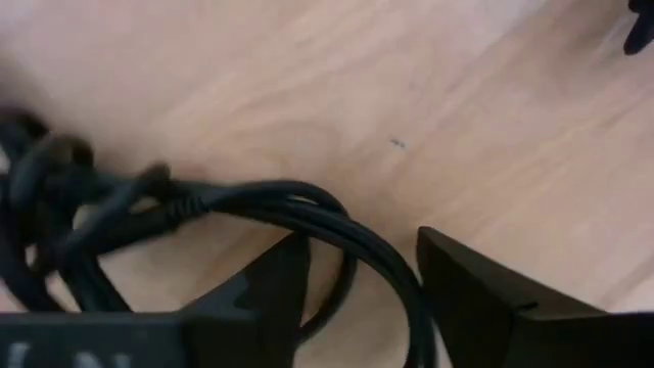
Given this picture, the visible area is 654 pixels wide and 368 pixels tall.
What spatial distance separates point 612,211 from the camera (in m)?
0.115

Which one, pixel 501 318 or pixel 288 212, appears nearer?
pixel 501 318

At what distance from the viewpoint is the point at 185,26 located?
10.6cm

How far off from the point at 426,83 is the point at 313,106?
39 millimetres

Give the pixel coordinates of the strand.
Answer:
(383, 267)

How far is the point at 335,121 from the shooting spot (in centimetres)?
11.0

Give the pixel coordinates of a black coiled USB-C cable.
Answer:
[337,219]

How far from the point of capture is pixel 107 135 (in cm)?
10.6

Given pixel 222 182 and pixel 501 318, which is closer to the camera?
pixel 501 318

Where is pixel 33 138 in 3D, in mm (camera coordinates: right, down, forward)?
(-88, -14, 97)

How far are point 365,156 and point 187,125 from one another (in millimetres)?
59

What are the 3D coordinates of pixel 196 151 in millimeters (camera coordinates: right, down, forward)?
(-43, -11, 107)

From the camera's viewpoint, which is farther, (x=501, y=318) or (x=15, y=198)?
(x=15, y=198)

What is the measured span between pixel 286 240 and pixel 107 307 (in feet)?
0.175

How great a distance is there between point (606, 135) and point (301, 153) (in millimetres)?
107

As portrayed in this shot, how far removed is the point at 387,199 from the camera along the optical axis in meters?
0.111

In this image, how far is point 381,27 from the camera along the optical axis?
110 millimetres

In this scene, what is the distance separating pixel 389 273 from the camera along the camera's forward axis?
10.0 centimetres

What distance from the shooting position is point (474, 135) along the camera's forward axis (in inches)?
4.42
